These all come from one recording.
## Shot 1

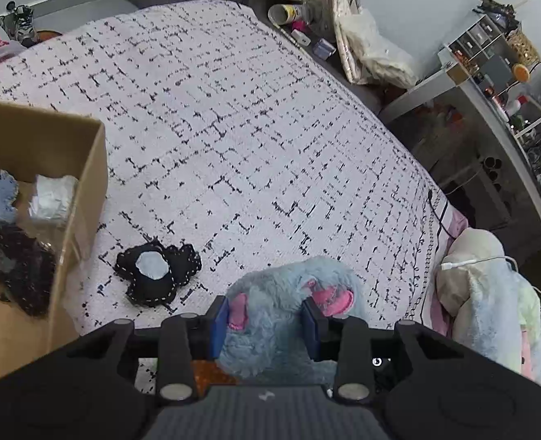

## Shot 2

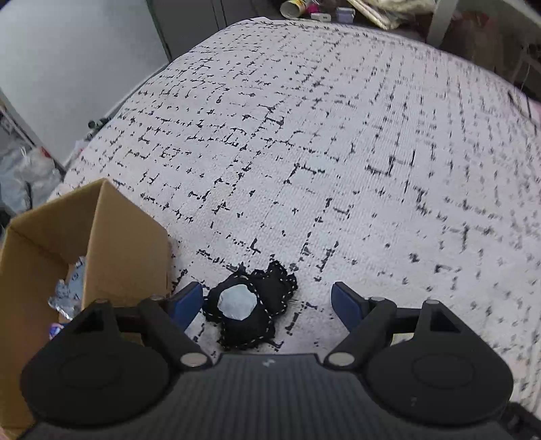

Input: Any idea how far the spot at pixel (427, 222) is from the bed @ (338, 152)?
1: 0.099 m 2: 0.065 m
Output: 1
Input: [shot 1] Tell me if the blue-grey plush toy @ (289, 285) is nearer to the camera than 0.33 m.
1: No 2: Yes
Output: 2
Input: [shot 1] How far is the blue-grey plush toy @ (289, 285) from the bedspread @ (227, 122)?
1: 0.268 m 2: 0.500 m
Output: 1
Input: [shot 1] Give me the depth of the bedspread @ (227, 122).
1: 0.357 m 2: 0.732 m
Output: 1
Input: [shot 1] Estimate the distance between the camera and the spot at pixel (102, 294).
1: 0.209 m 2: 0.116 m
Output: 1
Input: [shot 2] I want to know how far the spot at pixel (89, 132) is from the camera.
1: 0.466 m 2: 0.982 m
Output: 2
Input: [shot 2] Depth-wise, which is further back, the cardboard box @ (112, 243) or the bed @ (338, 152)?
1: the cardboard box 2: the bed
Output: 2
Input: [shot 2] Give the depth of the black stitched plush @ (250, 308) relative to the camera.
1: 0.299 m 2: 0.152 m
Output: 2
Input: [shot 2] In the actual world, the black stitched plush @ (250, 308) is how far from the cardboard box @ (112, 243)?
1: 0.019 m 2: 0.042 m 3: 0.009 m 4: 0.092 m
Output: 4
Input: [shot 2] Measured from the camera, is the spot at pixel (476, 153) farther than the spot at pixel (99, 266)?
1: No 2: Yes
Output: 2
